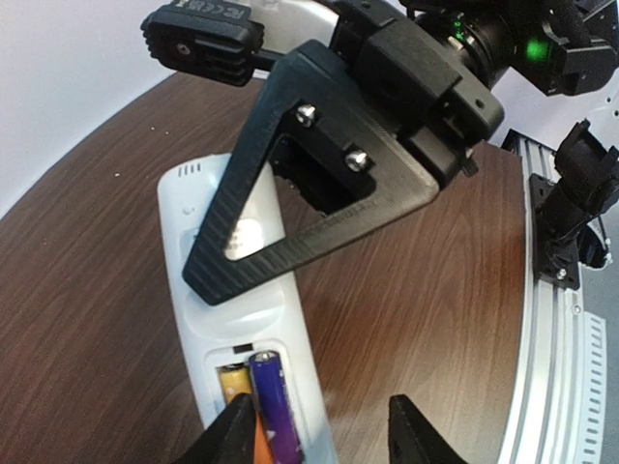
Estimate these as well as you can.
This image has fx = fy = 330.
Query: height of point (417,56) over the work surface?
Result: Point (417,56) is 240 millimeters above the work surface.
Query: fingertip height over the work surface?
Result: The tool tip's height over the work surface is 165 millimeters.
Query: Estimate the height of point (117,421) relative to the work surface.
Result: Measured up from the work surface, point (117,421) is at 0 millimeters.
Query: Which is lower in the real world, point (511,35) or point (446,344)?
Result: Of point (511,35) and point (446,344), point (446,344) is lower.
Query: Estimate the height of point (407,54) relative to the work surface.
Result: Measured up from the work surface, point (407,54) is at 240 millimeters.
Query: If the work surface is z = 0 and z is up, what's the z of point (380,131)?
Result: Measured up from the work surface, point (380,131) is at 217 millimeters.
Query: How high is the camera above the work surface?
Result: The lens's height over the work surface is 271 millimeters.
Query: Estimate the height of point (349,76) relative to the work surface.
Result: Measured up from the work surface, point (349,76) is at 227 millimeters.
